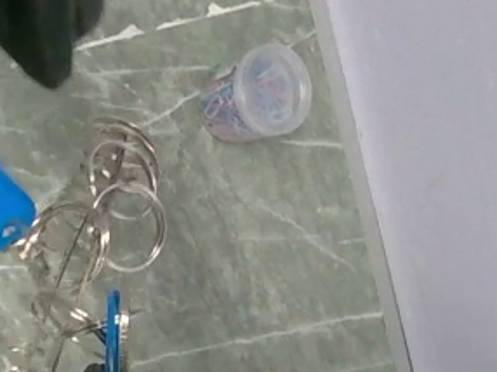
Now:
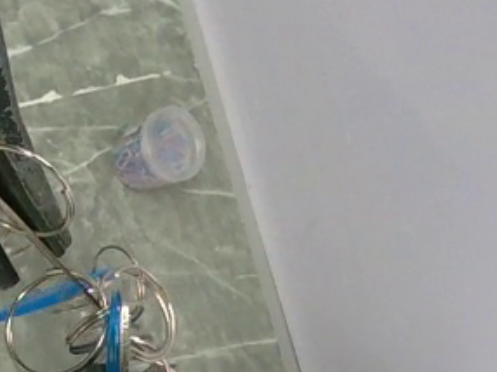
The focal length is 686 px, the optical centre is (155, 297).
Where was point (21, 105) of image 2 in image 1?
[94, 43]
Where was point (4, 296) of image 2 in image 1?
[72, 267]
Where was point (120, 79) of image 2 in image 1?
[213, 8]
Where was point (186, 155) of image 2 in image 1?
[288, 102]
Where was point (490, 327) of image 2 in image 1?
out of view
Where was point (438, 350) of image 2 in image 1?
out of view
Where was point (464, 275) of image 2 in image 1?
out of view
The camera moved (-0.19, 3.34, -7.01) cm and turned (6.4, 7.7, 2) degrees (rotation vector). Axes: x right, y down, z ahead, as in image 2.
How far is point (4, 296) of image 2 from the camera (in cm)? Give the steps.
Match in image 1: (72, 267)
Lens distortion: small
Corrected for the turn = (72, 267) rotated by (-6.4, -7.7, -2) degrees = (-24, 349)
Shift in y = 349 - 296 = 53 px
Pixels from centre = 349 - 297 = 52 px
Depth = (focal length * move down - pixels from centre * move ahead) / shift = (686 * 3.34 - 52 * (-7.01)) / 53 = (2291.24 - (-364.52)) / 53 = 2655.76 / 53 = 50.1 cm
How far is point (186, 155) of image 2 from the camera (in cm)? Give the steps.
Match in image 1: (288, 102)
Lens distortion: small
Corrected for the turn = (288, 102) rotated by (-6.4, -7.7, -2) degrees = (187, 182)
Shift in y = 182 - 155 = 27 px
Pixels from centre = 182 - 297 = -115 px
Depth = (focal length * move down - pixels from centre * move ahead) / shift = (686 * 3.34 - (-115) * (-7.01)) / 27 = (2291.24 - 806.15) / 27 = 1485.09 / 27 = 55.0 cm
